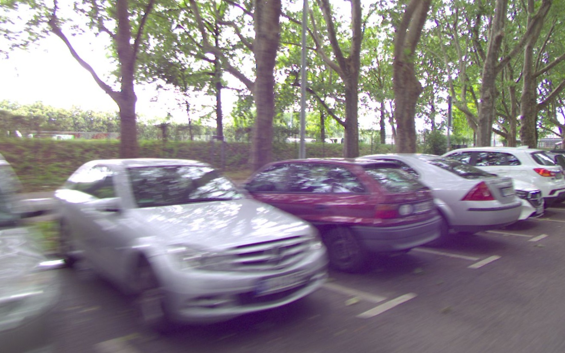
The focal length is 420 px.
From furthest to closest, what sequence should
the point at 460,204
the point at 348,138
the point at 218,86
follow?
the point at 218,86
the point at 348,138
the point at 460,204

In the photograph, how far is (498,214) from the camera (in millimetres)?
6569

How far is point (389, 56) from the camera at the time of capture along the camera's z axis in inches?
596

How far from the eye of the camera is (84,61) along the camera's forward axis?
15.1m

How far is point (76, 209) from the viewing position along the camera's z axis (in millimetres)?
5021

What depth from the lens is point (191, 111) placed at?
28.0 meters

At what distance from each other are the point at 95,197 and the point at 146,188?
1565 millimetres

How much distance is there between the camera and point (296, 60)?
25.4 meters

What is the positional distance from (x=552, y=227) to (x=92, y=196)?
840 centimetres

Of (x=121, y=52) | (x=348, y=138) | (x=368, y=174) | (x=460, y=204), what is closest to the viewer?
(x=368, y=174)

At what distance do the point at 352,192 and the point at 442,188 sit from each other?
87.3 inches

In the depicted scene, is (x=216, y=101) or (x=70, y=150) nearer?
(x=70, y=150)

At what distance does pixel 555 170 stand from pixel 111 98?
44.0ft

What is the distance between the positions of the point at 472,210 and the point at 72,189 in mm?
5768

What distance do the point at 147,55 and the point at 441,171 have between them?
2092 cm

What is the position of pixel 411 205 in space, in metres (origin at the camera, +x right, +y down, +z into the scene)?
(1.60, 0.33, 5.58)

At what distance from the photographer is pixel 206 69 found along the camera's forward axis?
31.7 meters

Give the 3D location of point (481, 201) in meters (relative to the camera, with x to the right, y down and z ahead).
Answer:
(2.91, 0.34, 6.65)

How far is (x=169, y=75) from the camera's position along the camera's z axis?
27.1 metres

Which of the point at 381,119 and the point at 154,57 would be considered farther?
the point at 381,119

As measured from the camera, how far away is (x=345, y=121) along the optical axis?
2456 centimetres

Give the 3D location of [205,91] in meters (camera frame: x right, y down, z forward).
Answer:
(-5.08, -5.37, 27.31)

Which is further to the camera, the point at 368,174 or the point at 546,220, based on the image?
the point at 546,220
